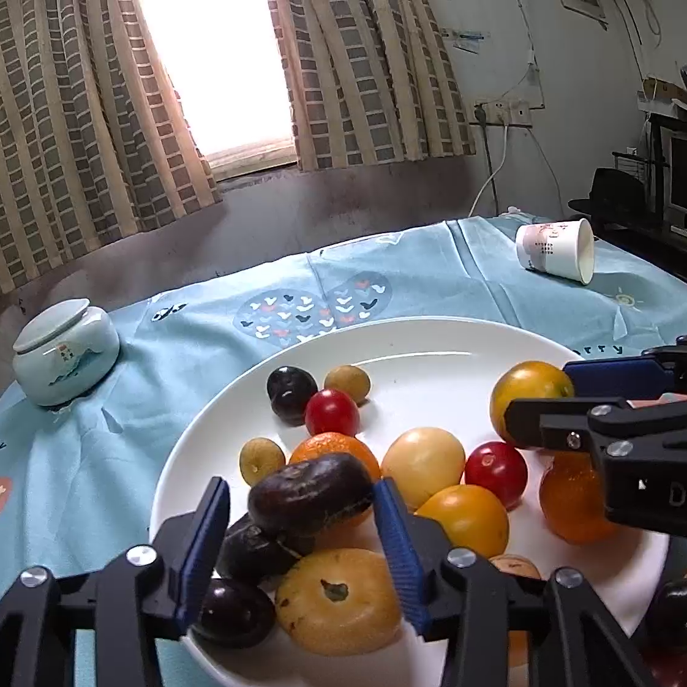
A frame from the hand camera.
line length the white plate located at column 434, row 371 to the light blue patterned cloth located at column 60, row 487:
28.7 cm
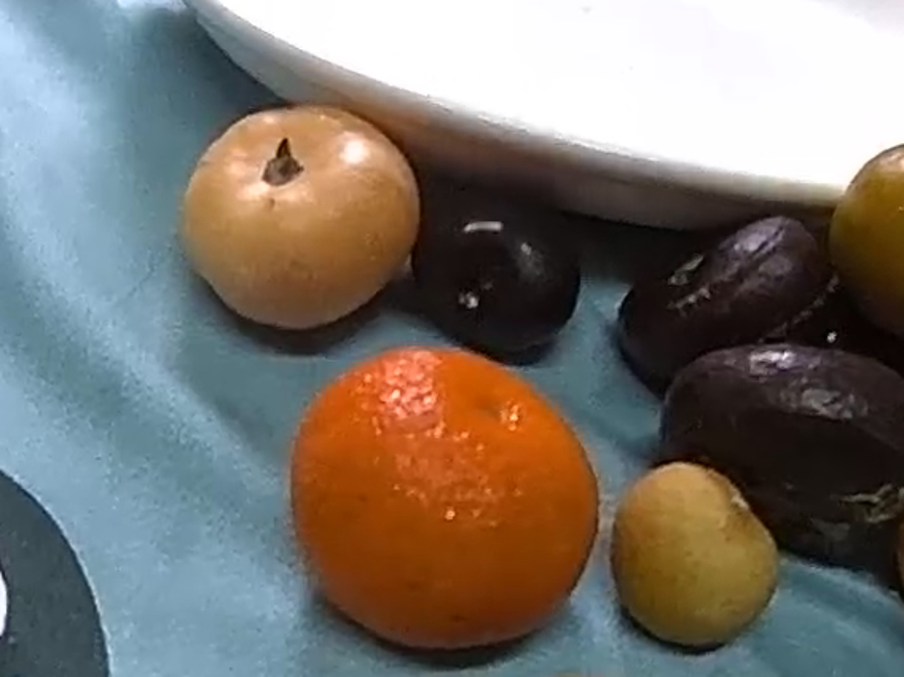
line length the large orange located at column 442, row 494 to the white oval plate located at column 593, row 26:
20.3 cm
